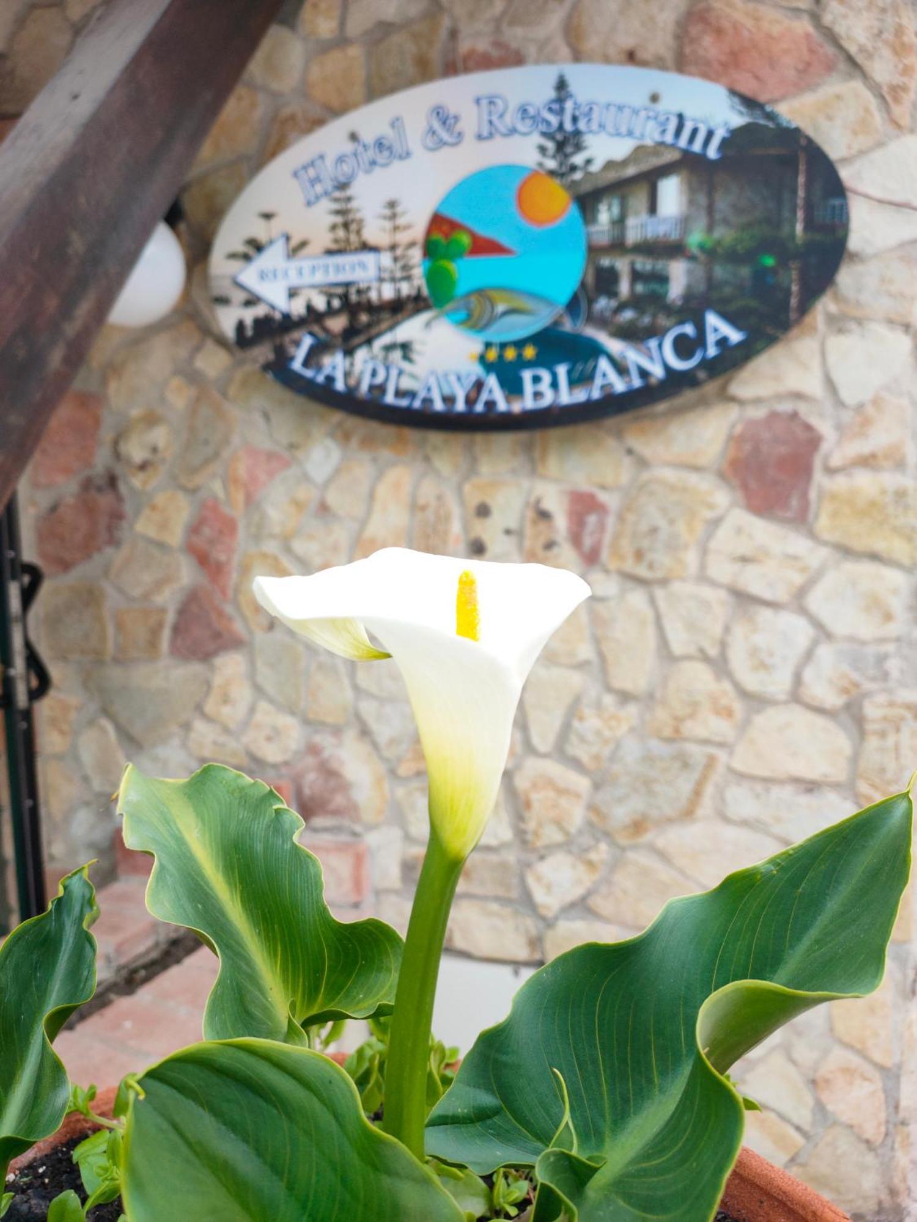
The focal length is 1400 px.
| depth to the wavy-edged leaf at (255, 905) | 0.57 m |
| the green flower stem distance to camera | 0.52 m |
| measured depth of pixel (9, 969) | 0.57 m |
